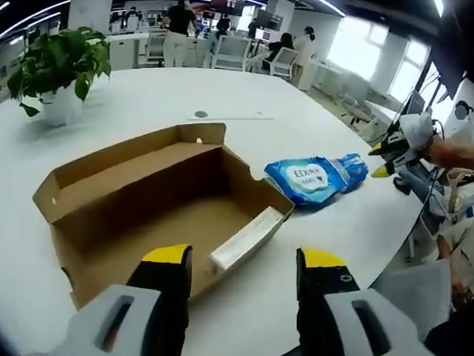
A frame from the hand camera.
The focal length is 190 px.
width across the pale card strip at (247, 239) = 0.030 m.
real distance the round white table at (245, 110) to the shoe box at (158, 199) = 0.474 m.
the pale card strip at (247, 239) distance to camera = 0.221 m.
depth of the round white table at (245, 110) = 0.658 m.
